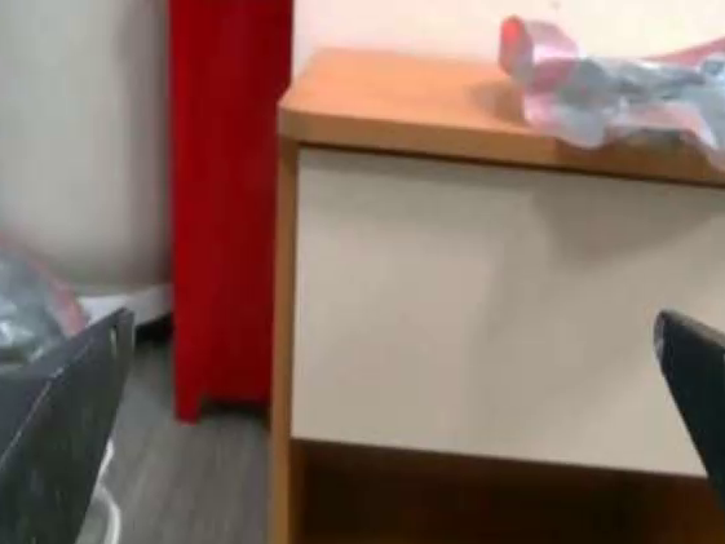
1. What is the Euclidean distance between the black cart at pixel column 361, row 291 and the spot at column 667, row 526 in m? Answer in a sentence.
I can't answer that: there isn't a black cart in the photo.
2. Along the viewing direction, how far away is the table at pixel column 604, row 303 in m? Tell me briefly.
0.386 metres or so.
